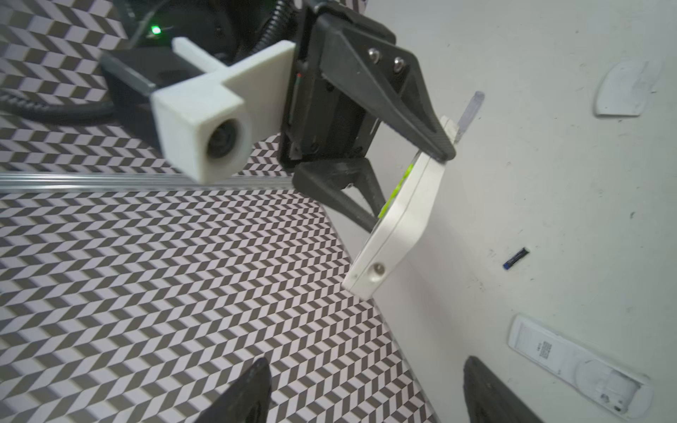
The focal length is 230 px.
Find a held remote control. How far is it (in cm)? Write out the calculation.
Position in the image: (399, 216)
Endpoints: (360, 297), (435, 160)
Span in the image = √((435 - 360)² + (297 - 160)²) = 156 px
True span ≈ 7.8 cm
Distance from the camera = focal length × true span / span in the image = 230 × 7.8 / 156 = 11.5 cm
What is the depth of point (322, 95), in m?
0.145
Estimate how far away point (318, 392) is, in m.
0.485
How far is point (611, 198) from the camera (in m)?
0.281
